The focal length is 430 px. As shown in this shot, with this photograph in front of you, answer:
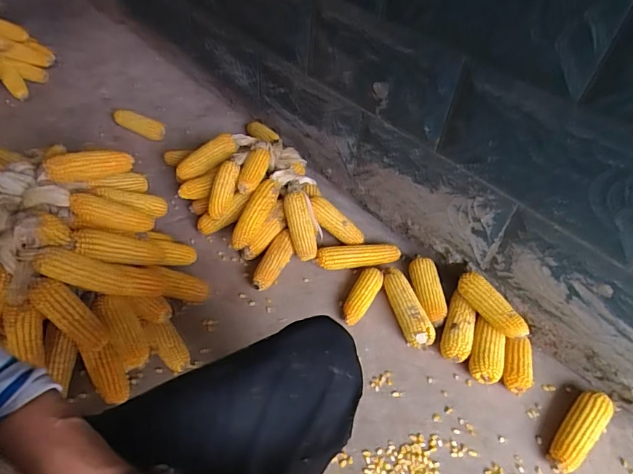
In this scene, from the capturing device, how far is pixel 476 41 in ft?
2.386

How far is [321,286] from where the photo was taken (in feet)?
3.461

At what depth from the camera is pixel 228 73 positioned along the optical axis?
55.92 inches

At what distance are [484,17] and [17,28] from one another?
1.529 metres

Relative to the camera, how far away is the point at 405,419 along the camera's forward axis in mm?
854

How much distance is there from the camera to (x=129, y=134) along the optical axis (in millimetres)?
1390

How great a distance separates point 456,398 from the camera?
882 millimetres

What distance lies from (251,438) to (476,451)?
61.6 cm

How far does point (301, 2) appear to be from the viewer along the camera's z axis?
105.0cm

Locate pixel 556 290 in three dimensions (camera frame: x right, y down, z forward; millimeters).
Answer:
(460, 102, 831)

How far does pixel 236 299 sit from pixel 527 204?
0.644m

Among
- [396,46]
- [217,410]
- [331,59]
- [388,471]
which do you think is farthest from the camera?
[331,59]

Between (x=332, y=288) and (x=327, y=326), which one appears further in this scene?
(x=332, y=288)

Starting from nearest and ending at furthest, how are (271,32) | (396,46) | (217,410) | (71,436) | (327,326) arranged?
1. (71,436)
2. (217,410)
3. (327,326)
4. (396,46)
5. (271,32)

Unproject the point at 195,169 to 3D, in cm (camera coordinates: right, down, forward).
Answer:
(-32.2, -18.1, 115.2)

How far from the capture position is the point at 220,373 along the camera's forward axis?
40.1 centimetres

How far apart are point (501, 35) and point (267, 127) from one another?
31.94 inches

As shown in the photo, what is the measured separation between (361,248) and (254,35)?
0.666 metres

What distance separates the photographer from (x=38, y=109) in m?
1.470

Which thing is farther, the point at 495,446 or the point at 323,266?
the point at 323,266

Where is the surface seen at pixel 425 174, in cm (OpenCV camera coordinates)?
(23.6, -13.7, 94.2)

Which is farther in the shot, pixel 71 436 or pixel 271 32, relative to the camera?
pixel 271 32

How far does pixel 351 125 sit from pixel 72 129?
36.71 inches
